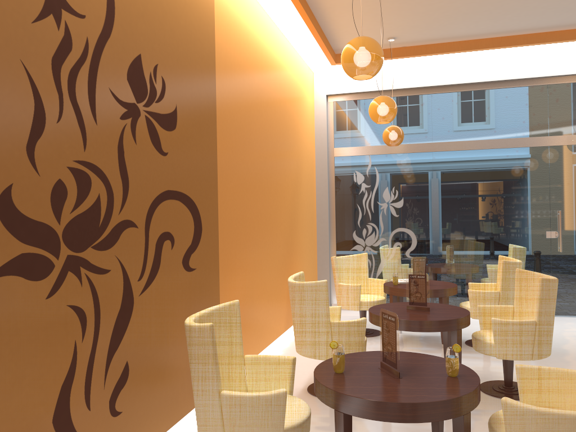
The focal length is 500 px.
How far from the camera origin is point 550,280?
3955 mm

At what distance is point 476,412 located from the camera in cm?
384

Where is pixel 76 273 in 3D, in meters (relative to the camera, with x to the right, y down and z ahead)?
(-1.07, 0.29, 2.52)

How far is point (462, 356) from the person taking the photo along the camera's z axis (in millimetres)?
5359

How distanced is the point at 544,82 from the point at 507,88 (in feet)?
1.66

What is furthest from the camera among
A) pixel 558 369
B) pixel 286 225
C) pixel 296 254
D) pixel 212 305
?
pixel 296 254

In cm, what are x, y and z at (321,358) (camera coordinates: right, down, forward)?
(27, 117, 410)

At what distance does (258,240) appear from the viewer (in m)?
5.29

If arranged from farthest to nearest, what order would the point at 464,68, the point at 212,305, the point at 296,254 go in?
the point at 464,68 → the point at 296,254 → the point at 212,305

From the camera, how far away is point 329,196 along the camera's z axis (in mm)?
8160

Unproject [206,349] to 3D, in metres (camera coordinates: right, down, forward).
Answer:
(-0.40, 0.66, 2.45)

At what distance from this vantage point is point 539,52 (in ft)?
23.8

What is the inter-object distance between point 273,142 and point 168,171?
8.49 feet

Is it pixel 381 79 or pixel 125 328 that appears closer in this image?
pixel 125 328

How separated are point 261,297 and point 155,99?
2.70m

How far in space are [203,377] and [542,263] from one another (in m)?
6.39

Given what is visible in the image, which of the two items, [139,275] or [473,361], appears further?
[473,361]

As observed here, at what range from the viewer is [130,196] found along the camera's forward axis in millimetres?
2998

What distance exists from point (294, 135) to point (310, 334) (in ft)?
11.2

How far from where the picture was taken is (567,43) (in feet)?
22.7

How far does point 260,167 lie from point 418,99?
11.8ft

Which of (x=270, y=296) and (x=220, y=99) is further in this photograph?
(x=270, y=296)

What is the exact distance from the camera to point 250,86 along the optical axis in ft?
16.8
